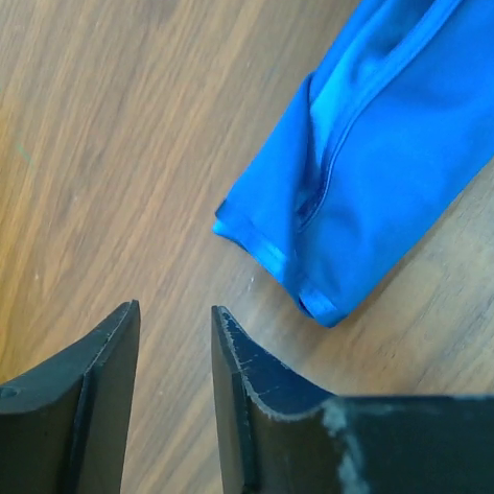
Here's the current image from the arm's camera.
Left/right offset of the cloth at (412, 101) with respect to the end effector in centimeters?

From here, 8.9 cm right.

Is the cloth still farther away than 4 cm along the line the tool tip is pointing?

yep

